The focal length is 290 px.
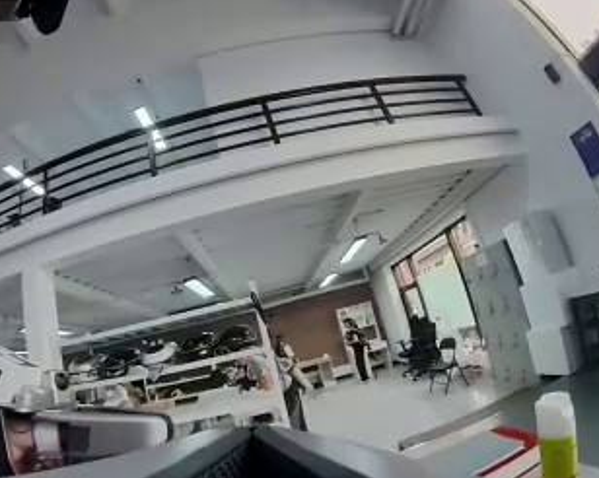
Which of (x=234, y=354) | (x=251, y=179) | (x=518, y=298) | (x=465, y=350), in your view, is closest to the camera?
(x=234, y=354)

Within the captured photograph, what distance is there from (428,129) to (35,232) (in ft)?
13.167

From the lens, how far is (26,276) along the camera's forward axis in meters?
2.120

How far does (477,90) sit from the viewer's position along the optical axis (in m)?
3.470

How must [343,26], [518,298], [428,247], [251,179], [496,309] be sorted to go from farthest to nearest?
[428,247]
[343,26]
[496,309]
[518,298]
[251,179]

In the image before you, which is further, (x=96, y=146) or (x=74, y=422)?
(x=96, y=146)

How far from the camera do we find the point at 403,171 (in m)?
2.791

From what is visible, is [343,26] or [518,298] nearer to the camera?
[518,298]

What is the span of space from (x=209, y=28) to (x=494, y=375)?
6.009 meters

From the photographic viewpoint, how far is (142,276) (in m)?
4.041

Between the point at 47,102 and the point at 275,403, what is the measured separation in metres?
4.906

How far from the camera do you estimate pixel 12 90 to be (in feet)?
9.724

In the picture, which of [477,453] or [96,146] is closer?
[477,453]

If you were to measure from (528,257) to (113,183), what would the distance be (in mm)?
4492

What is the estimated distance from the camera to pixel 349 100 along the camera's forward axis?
3.294 metres

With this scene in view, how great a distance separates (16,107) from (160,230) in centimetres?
345.3

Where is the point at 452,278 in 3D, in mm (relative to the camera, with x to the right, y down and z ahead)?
(2757, 652, 5077)

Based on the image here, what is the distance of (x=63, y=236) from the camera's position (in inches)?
89.78

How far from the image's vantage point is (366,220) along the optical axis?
457.8 centimetres

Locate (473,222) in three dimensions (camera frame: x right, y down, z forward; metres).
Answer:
(2.561, -0.293, 4.151)

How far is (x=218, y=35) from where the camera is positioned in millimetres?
3597

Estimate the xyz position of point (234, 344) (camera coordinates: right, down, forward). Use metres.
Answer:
(-0.538, 0.889, 2.315)

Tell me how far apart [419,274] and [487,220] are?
2.284m
